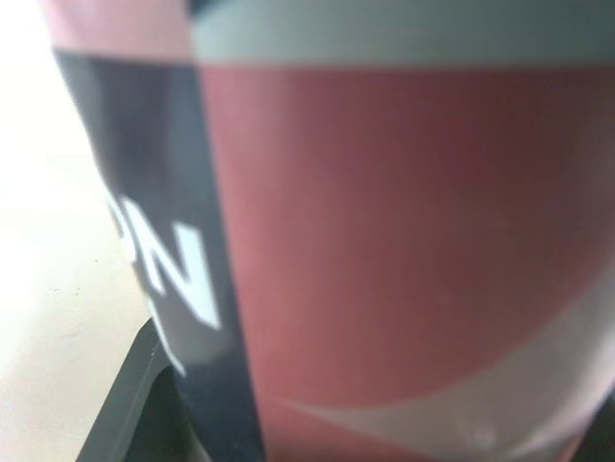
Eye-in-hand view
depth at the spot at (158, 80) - 0.047 m.
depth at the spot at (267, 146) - 0.045 m.
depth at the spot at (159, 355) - 0.067 m.
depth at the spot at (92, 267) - 0.132 m.
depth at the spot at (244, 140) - 0.045 m.
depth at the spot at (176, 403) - 0.068 m.
